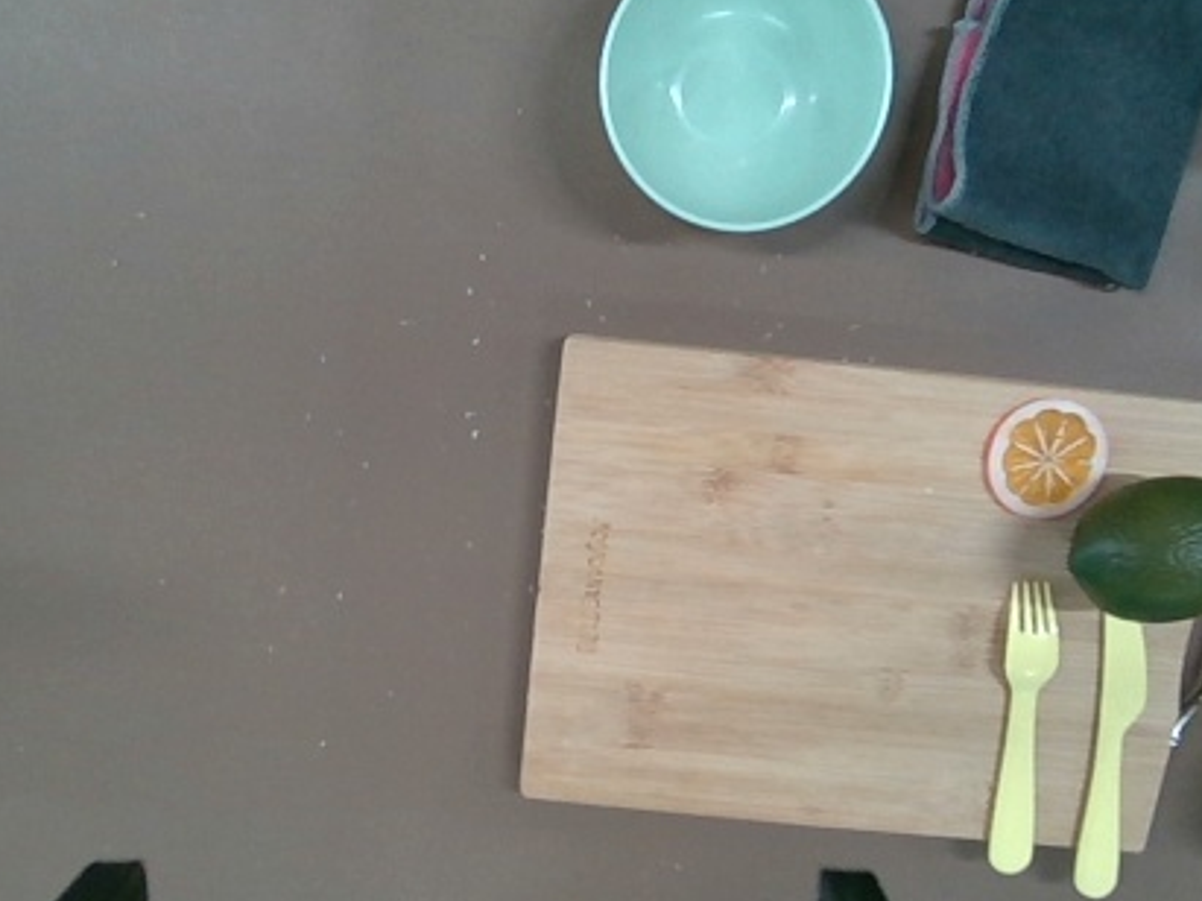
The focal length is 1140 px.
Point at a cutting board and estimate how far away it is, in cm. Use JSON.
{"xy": [785, 554], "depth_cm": 55.0}
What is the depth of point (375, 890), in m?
0.614
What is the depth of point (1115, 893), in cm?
60.7
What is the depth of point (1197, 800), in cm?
59.4
